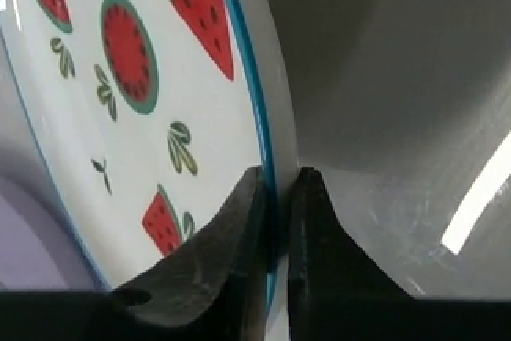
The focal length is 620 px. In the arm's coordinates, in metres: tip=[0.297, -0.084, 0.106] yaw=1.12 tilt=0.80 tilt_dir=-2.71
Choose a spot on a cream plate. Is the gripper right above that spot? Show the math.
Cream plate: pixel (134, 18)
Where the gripper would land: (452, 81)
Offset right in the image ≈ -0.072 m
Offset up in the image ≈ 0.026 m
Image right, in the arm's axes = (cos(yaw), sin(yaw)) = (cos(1.12), sin(1.12)) = (0.436, 0.900)
Image up, in the arm's axes = (-sin(yaw), cos(yaw)) = (-0.900, 0.436)
Move = offset right × image right + offset up × image up = -0.072 × (0.436, 0.900) + 0.026 × (-0.900, 0.436) = (-0.055, -0.053) m
New position = tip + move = (0.297, -0.084) + (-0.055, -0.053) = (0.242, -0.137) m
Length of the move = √((-0.055)² + (-0.053)²) = 0.076 m
Lined up (within 0.02 m)? 0.076 ≥ 0.02, so no
